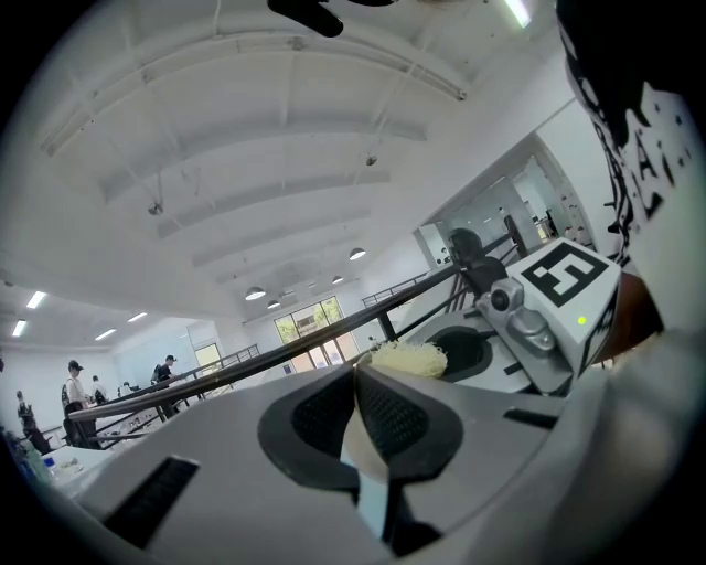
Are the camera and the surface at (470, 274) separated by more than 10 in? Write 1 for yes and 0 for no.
1
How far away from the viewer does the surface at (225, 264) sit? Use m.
4.171 m
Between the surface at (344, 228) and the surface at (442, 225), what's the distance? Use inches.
131.0 in
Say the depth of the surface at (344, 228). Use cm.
545.3 cm
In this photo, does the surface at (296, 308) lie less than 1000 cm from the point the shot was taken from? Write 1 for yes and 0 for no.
1
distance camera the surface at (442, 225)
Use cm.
509.5 cm
